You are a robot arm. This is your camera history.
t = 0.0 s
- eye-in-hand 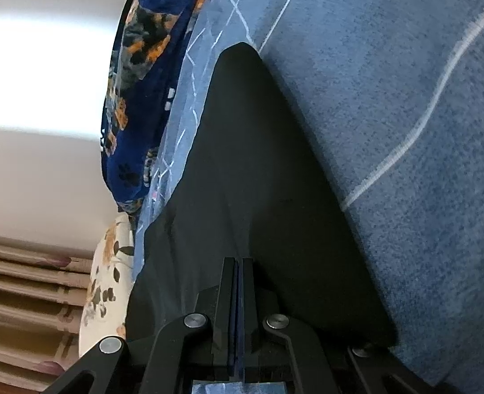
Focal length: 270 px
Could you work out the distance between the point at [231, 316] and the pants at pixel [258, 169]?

The direct distance between the point at [231, 316] and the pants at pixel [258, 169] works out to 6.1 centimeters.

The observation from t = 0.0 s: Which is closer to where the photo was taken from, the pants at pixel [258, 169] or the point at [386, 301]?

In the depth comparison of the pants at pixel [258, 169] and the point at [386, 301], the closer one is the point at [386, 301].

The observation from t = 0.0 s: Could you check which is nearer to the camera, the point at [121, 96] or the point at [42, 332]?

From the camera's viewpoint, the closer of the point at [121, 96] and the point at [42, 332] is the point at [121, 96].

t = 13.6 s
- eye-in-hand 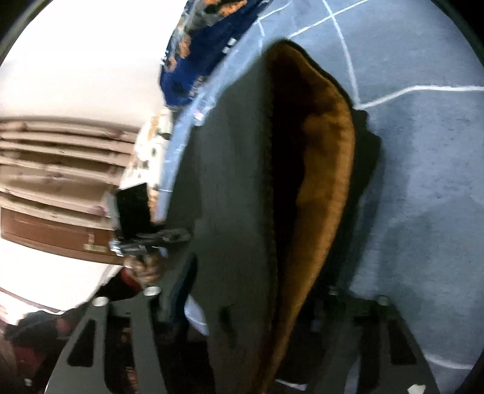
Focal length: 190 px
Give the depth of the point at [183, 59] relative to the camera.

The range from the camera to the point at [183, 59] is 34.9 centimeters.

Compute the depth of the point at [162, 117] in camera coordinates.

The range from the camera to the point at [162, 117] is 77.0 centimeters.

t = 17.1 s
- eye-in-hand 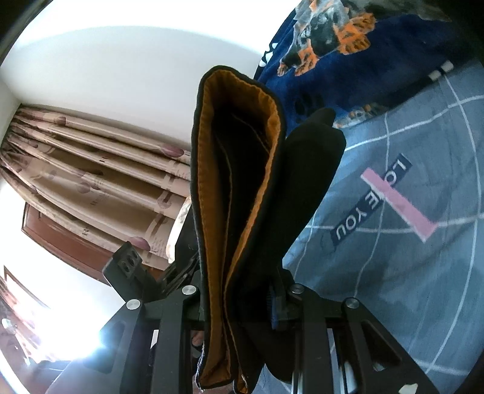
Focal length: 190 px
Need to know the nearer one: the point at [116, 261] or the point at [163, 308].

Between the point at [116, 261] and the point at [163, 308], the one closer to the camera is the point at [163, 308].

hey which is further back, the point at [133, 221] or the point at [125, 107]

Of the point at [133, 221] and the point at [125, 107], the one farther from the camera is the point at [133, 221].

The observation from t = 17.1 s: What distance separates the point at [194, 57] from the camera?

The camera is separated from the point at [194, 57] by 42.0 centimeters.

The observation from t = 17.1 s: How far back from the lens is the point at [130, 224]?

The point at [130, 224] has a depth from the camera of 90.4 centimeters.

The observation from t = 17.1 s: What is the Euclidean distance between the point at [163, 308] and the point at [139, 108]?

The distance from the point at [163, 308] to the point at [139, 108] is 98.0 centimeters.

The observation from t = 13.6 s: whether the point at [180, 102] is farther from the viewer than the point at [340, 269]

yes

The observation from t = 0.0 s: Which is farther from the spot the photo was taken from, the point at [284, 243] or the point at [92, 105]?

Comparing the point at [92, 105] and the point at [284, 243], the more distant object is the point at [92, 105].

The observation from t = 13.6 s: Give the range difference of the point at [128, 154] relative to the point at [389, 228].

The additional distance from the camera to the point at [128, 154], beyond the point at [389, 228], is 100.6 centimeters.

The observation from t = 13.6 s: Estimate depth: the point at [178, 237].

Looking through the camera, the point at [178, 237] is about 24.1 centimeters away.

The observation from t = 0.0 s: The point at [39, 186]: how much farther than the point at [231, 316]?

Along the depth axis, the point at [39, 186] lies beyond the point at [231, 316] by 76.2 centimeters.

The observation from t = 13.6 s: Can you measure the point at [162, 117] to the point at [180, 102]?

Taking depth into account, the point at [162, 117] and the point at [180, 102] are 30.9 centimeters apart.

